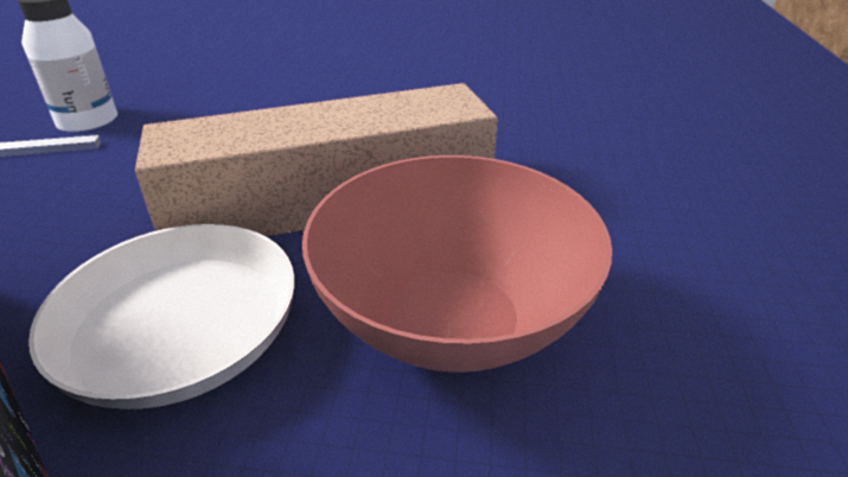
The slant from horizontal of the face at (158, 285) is 0°.
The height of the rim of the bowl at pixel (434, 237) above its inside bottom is 5 cm.
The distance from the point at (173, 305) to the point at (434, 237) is 13 cm.
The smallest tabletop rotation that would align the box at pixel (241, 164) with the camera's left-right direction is 18°.
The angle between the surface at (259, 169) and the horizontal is 90°.
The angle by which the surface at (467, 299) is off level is 0°.
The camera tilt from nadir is 53°.
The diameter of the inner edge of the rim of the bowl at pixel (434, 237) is 12 cm.
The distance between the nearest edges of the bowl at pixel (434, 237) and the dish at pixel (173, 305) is 2 cm.
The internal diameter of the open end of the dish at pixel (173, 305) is 11 cm.
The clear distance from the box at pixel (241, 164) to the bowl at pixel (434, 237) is 3 cm.
